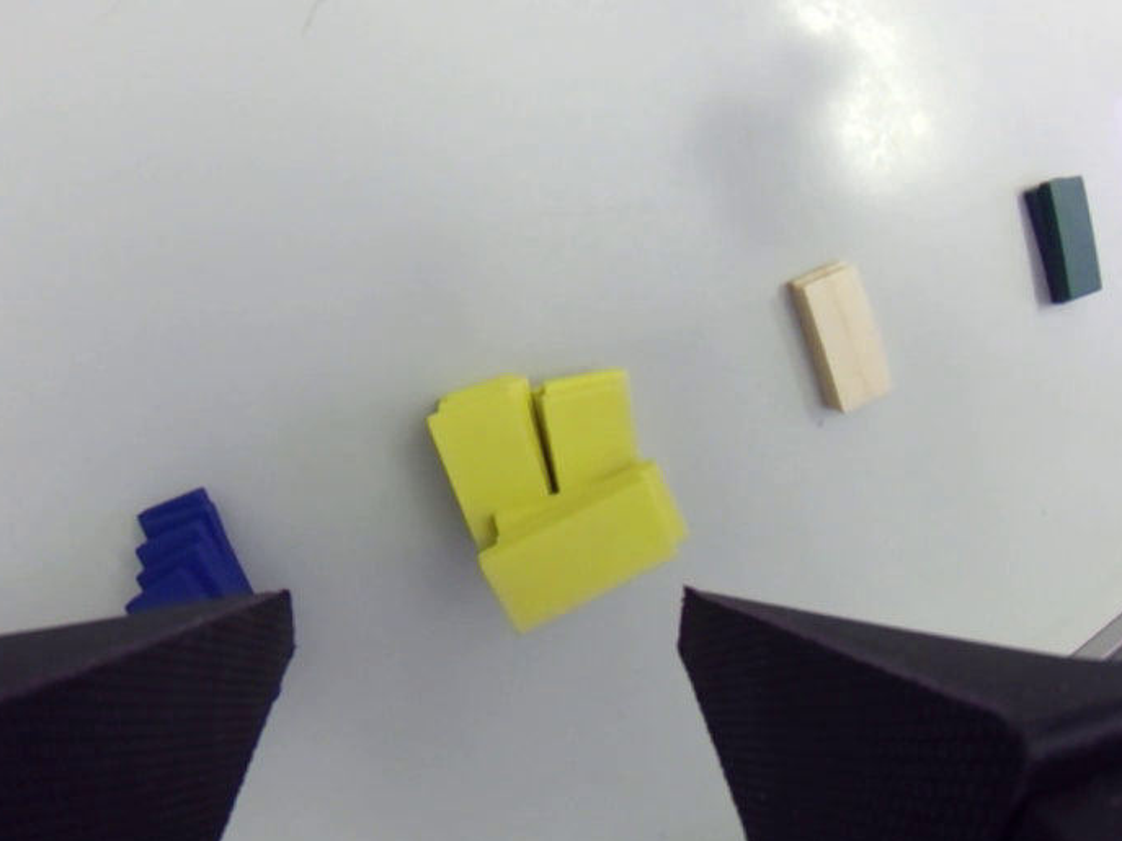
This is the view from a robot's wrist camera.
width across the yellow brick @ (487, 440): 1 inch
